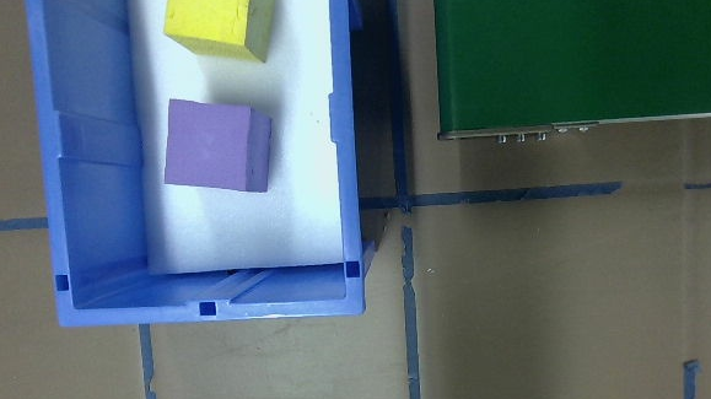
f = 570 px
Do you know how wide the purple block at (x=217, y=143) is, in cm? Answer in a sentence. The span of the purple block at (x=217, y=143) from edge to edge is 8 cm.
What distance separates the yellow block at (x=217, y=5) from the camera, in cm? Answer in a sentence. Relative to the camera, the yellow block at (x=217, y=5) sits at a depth of 39 cm.
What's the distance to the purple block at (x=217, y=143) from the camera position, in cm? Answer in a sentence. Looking through the camera, the purple block at (x=217, y=143) is about 41 cm away.
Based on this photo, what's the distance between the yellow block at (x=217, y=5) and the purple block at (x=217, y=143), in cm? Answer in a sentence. A straight line from the yellow block at (x=217, y=5) to the purple block at (x=217, y=143) would be 9 cm long.
